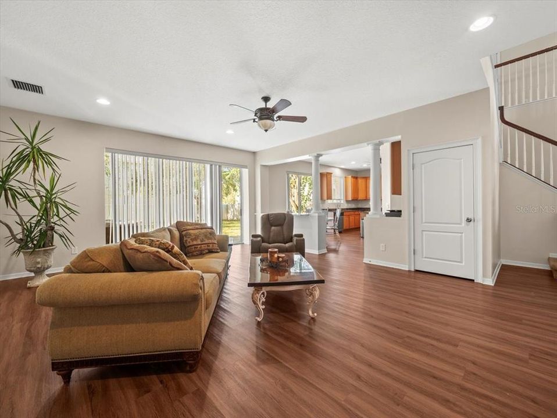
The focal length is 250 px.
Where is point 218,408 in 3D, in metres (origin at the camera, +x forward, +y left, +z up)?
(1.42, 0.34, -1.14)

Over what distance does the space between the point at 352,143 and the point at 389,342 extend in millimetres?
3974

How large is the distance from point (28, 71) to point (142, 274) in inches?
124

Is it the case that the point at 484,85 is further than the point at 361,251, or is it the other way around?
the point at 361,251

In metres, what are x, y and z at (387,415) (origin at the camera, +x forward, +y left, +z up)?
(1.36, -0.59, -1.12)

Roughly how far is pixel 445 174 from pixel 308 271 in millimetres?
2895

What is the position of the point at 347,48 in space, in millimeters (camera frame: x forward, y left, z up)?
(2561, -711, 1644)

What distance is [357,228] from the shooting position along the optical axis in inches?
440

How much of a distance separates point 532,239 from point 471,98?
3.01 m

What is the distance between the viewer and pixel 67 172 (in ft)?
14.9

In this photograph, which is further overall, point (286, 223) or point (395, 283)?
point (286, 223)

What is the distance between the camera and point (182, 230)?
3.73 meters

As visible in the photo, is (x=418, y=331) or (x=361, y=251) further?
(x=361, y=251)

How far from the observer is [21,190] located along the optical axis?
384 cm

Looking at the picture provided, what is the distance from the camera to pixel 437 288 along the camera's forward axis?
11.1ft

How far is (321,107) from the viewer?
13.6 feet

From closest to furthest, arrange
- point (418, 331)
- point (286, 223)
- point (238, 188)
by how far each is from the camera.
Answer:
point (418, 331) → point (286, 223) → point (238, 188)

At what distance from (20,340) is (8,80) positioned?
3.16 meters

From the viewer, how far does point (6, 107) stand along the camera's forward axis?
4027mm

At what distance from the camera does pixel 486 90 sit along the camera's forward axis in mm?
3471

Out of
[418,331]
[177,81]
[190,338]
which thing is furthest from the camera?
[177,81]

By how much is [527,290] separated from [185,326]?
423cm

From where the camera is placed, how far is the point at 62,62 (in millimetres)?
2770
